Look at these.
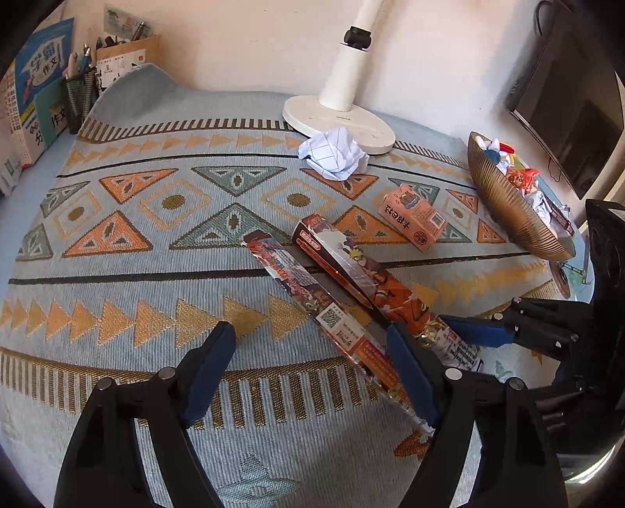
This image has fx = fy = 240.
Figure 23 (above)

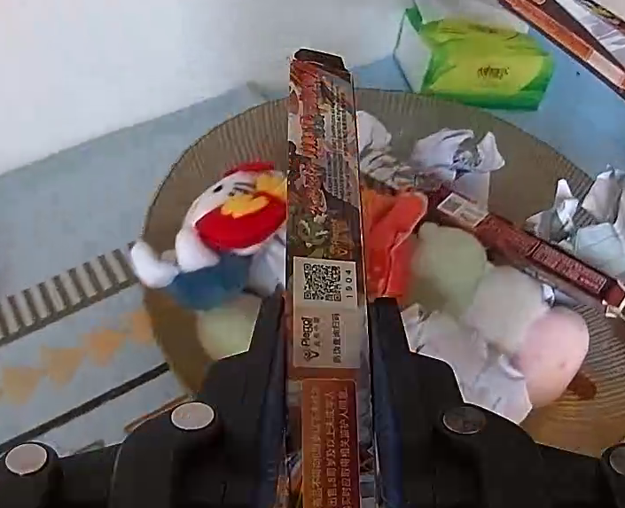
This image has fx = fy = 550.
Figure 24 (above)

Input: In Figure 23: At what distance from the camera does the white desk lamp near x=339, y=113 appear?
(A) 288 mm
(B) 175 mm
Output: (A) 288 mm
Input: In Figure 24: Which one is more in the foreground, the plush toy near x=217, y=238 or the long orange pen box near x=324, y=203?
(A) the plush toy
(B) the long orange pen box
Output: (B) the long orange pen box
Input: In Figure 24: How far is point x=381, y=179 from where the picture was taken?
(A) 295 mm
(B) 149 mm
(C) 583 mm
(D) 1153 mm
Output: (A) 295 mm
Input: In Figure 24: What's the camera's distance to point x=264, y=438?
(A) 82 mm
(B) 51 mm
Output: (A) 82 mm
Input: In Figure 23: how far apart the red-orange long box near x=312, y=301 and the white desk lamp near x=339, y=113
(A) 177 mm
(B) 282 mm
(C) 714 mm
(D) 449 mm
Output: (B) 282 mm
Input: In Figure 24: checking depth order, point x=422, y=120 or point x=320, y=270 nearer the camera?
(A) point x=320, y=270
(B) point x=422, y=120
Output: (A) point x=320, y=270
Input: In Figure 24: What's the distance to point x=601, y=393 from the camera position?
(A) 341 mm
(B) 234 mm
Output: (B) 234 mm
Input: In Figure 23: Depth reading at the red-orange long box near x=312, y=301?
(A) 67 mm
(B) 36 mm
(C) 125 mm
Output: (C) 125 mm
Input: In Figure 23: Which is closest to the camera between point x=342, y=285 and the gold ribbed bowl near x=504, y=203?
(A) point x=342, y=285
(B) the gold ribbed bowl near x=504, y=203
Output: (A) point x=342, y=285
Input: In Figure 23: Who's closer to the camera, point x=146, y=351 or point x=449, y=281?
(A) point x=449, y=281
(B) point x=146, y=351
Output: (B) point x=146, y=351
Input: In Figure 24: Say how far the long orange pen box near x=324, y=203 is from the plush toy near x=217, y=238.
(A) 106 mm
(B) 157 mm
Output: (A) 106 mm
